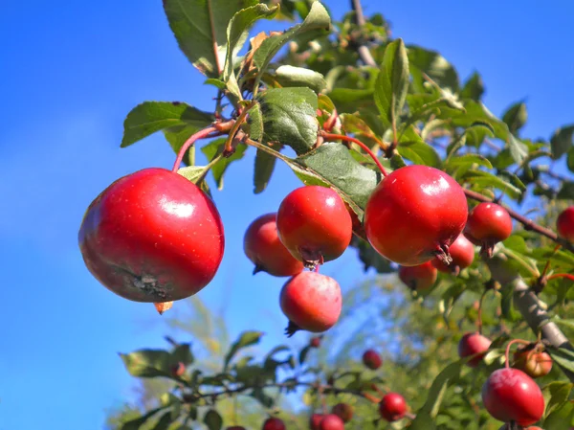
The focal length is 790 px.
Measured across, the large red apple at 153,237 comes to 36 millimeters.
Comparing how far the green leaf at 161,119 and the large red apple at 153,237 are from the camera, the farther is the green leaf.
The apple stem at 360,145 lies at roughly 240 millimeters from the camera.
